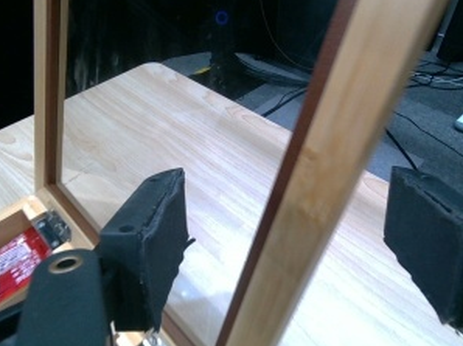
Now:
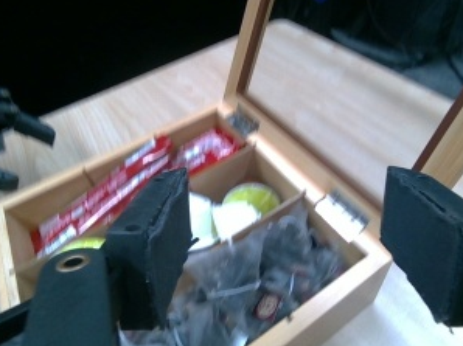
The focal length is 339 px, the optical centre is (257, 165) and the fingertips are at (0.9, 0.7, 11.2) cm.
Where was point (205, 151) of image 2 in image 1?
[3, 271]
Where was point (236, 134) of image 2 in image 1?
[47, 244]
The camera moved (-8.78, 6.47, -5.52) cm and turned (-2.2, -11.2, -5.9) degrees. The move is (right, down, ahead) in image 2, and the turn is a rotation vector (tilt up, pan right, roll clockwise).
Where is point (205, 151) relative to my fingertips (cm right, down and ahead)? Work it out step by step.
Match in image 1: (3, 271)
Lens distortion: small
Without the rotation = (3, 271) rotated by (2.2, 11.2, 5.9) degrees = (89, 226)
Parallax in x = 89 - 205 = -116 px
Pixels from centre = 89 - 257 = -168 px
Depth = (focal length * move right - pixels from centre * move ahead) / parallax = (339 * (-8.78) - (-168) * (-5.52)) / (-116) = (-2976.42 - 927.36) / (-116) = -3903.78 / (-116) = 33.7 cm
Right of the camera = (x - centre x) * depth / focal length = (205 - 257) * 33.7 / 339 = -5.2 cm
Down from the camera = (y - centre y) * depth / focal length = (151 - 165) * 33.7 / 339 = -1.4 cm
Offset = (right, down, depth) - fingertips = (-5.2, -1.4, 33.7) - (0.9, 0.7, 11.2) = (-6.1, -2.1, 22.5) cm
Would closing now pinch that exact spot? no
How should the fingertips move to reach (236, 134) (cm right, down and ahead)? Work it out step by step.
Match in image 1: (47, 244)
Lens distortion: small
Without the rotation = (47, 244) rotated by (2.2, 11.2, 5.9) degrees = (125, 207)
Parallax in x = 125 - 236 = -111 px
Pixels from centre = 125 - 257 = -132 px
Depth = (focal length * move right - pixels from centre * move ahead) / parallax = (339 * (-8.78) - (-132) * (-5.52)) / (-111) = (-2976.42 - 728.64) / (-111) = -3705.06 / (-111) = 33.4 cm
Right of the camera = (x - centre x) * depth / focal length = (236 - 257) * 33.4 / 339 = -2.1 cm
Down from the camera = (y - centre y) * depth / focal length = (134 - 165) * 33.4 / 339 = -3.1 cm
Offset = (right, down, depth) - fingertips = (-2.1, -3.1, 33.4) - (0.9, 0.7, 11.2) = (-3.0, -3.8, 22.2) cm
Would closing now pinch that exact spot? no
